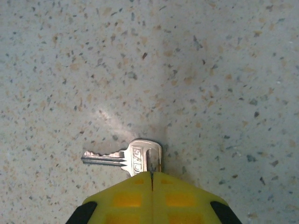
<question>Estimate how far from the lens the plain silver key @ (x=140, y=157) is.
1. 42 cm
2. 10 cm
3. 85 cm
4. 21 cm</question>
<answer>2</answer>
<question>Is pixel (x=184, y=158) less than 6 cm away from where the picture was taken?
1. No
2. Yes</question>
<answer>1</answer>
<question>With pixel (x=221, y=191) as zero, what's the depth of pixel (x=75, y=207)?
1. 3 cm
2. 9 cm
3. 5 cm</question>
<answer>1</answer>
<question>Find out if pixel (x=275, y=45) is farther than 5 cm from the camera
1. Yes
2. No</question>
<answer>1</answer>
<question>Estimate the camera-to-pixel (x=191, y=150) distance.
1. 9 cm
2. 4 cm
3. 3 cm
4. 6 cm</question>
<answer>1</answer>
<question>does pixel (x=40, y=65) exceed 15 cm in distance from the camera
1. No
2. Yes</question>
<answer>1</answer>
